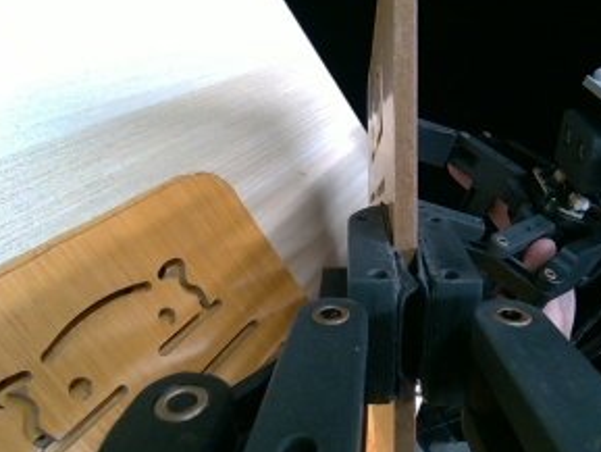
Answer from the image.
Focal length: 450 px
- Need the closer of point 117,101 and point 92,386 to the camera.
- I'd say point 92,386.
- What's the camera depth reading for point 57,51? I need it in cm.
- Roughly 16.8 centimeters from the viewpoint.
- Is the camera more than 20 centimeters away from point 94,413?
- No.
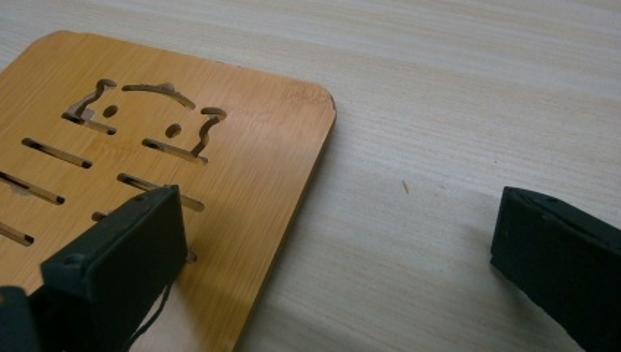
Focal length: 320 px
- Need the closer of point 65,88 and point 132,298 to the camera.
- I'd say point 132,298.
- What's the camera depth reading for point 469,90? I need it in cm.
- Roughly 12.5 centimeters from the viewpoint.
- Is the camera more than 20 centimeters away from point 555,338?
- No.
